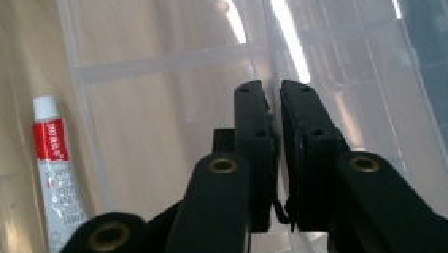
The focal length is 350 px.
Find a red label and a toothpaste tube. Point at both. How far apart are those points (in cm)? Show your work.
Red label: at (48, 129), depth ~ 23.5 cm
Toothpaste tube: at (64, 210), depth ~ 23.5 cm
Gap in the image plane ~ 5.7 cm
Depth gap = 23.5 - 23.5 = 0.0 cm
Total distance = sqrt(gap in the image plane**2 + depth gap**2) = sqrt(5.7**2 + 0.0**2) = 5.7 cm
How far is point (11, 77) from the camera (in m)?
0.254
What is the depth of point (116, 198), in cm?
25.9
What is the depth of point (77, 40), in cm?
27.2
